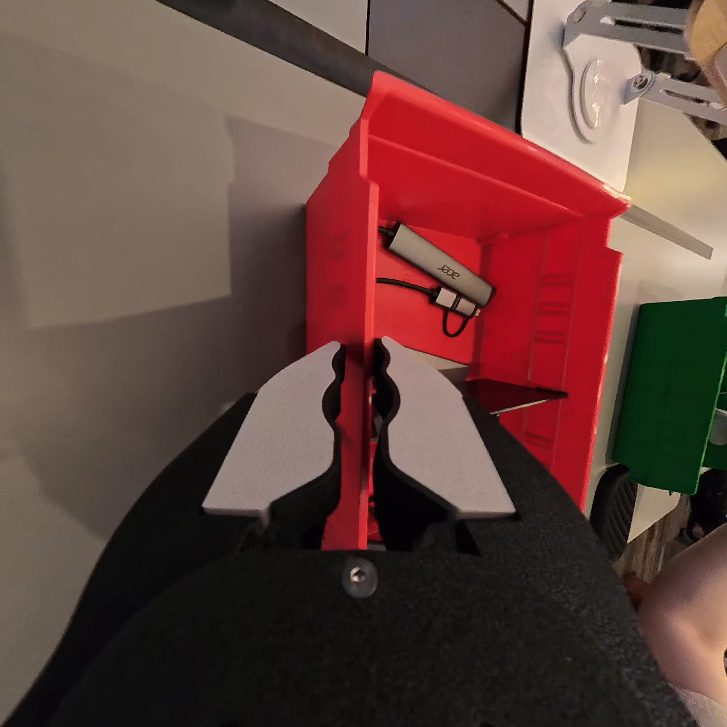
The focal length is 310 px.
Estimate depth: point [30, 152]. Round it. 14 cm.
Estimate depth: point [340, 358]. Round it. 12 cm.
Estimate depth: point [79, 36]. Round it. 14 cm.
